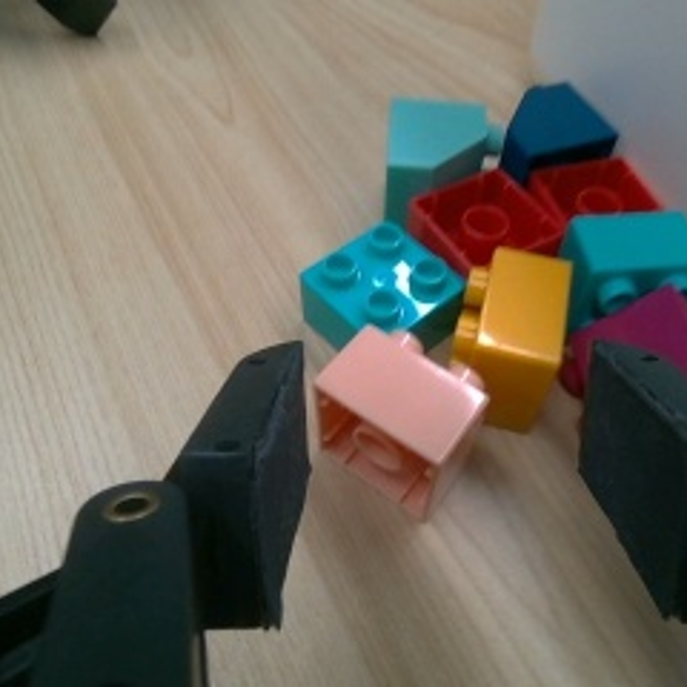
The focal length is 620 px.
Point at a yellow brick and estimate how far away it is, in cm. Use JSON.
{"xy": [516, 333], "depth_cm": 13.7}
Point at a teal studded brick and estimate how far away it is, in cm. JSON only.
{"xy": [385, 287], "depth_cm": 15.4}
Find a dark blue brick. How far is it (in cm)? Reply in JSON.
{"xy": [559, 130], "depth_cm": 18.3}
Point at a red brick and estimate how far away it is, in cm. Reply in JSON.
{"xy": [488, 218], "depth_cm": 17.5}
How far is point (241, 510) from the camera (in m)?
0.070
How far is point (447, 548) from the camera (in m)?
0.140
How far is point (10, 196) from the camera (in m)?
0.197
